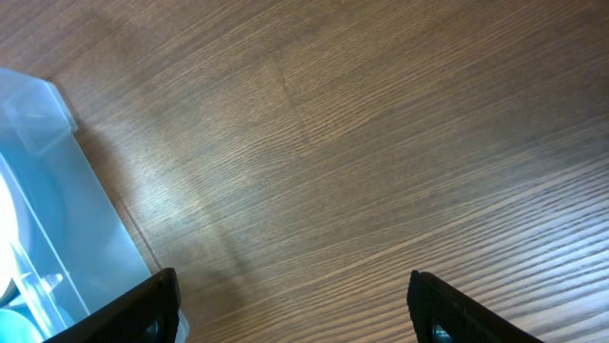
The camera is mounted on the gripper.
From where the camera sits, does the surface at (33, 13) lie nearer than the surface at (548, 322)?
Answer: no
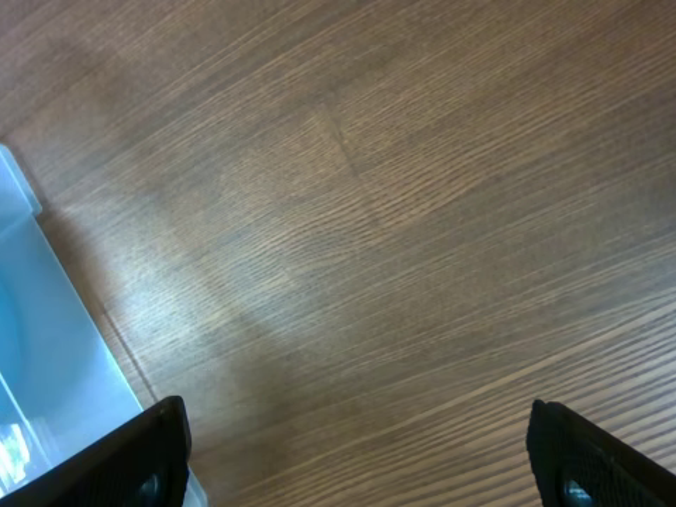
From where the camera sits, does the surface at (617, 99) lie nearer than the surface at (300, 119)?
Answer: yes
